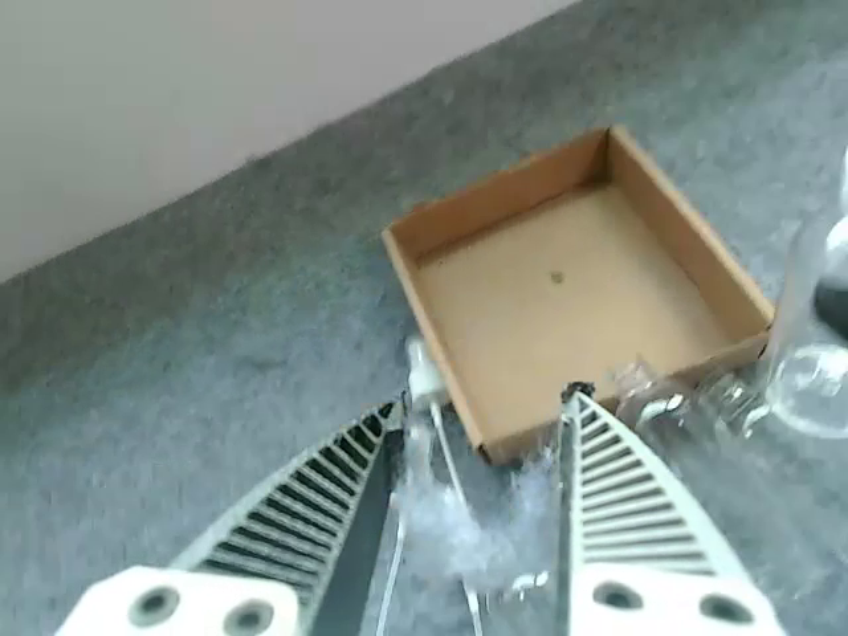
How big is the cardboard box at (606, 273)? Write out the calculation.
Physical size ≈ 15.3 cm
Endpoints: (430, 349), (711, 229)
Apparent size = √((711 - 430)² + (349 - 229)²) = 306 px
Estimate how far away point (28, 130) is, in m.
0.401
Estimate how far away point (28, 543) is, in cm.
37.2
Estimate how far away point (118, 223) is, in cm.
48.6
